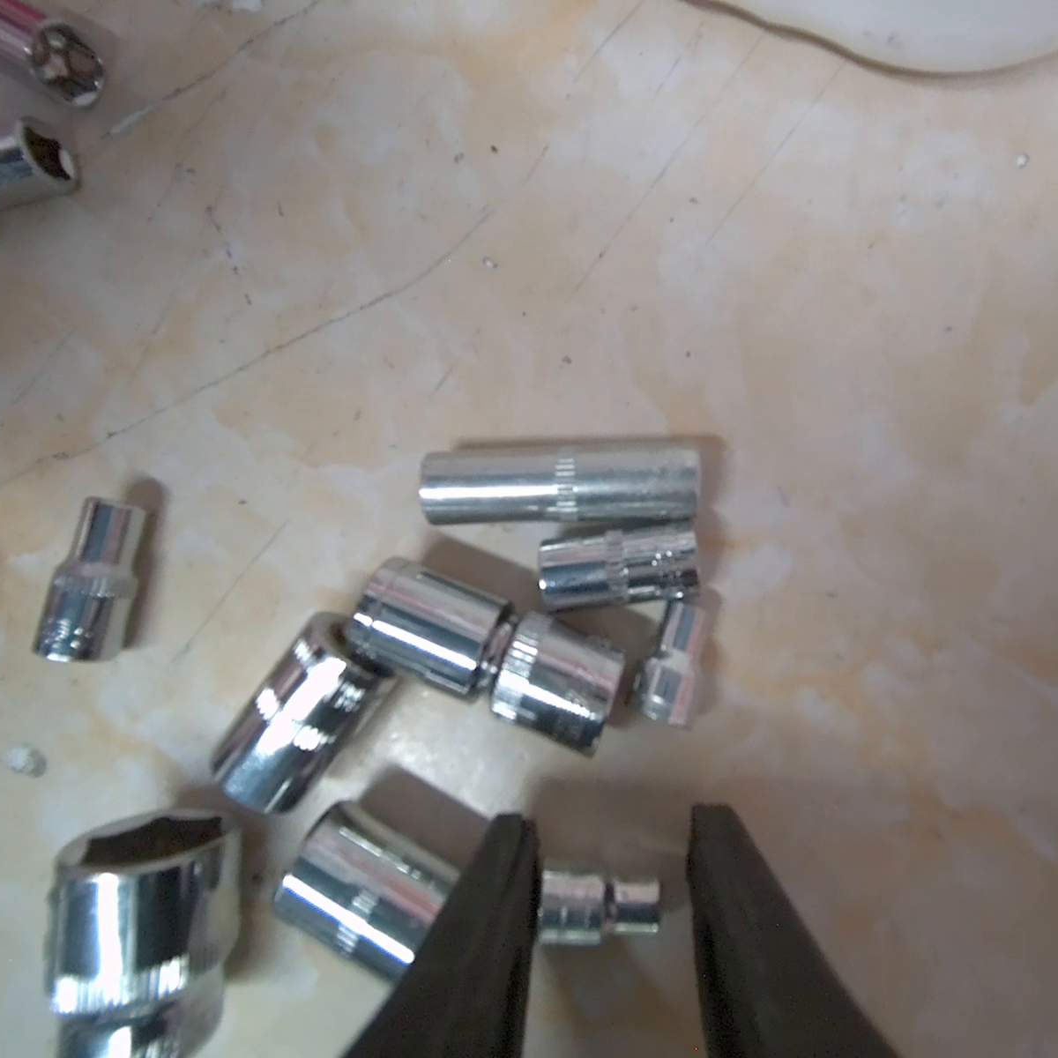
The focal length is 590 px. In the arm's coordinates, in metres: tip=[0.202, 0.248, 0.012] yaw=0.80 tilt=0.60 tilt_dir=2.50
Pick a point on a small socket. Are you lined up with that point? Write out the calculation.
Small socket: at (602, 900)
Spot straight below the gripper: (611, 842)
Offset right in the picture ≈ -0.002 m
Offset up in the picture ≈ -0.007 m
Picture right, in the arm's axes = (cos(yaw), sin(yaw)) = (cos(0.80), sin(0.80)) = (0.697, 0.717)
Picture up, in the arm's axes = (-sin(yaw), cos(yaw)) = (-0.717, 0.697)
Move = offset right × picture right + offset up × picture up = -0.002 × (0.697, 0.717) + (-0.007) × (-0.717, 0.697) = (0.004, -0.006) m
Goal = tip + move = (0.202, 0.248) + (0.004, -0.006) = (0.206, 0.242) m
Distance to move = √(0.004² + (-0.006)²) = 0.007 m
Lined up (within 0.02 m)? 0.007 < 0.02, so yes
